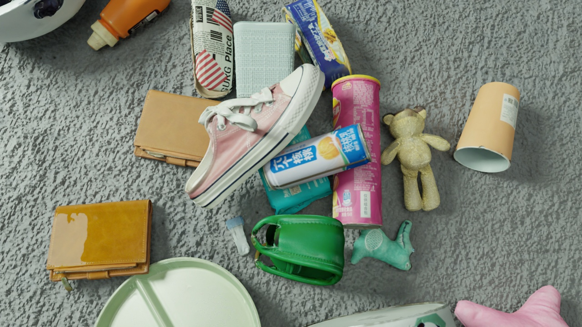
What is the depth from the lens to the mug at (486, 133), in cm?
63.1
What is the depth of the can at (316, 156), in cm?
54.1
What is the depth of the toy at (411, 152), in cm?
62.2
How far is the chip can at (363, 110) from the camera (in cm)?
59.2
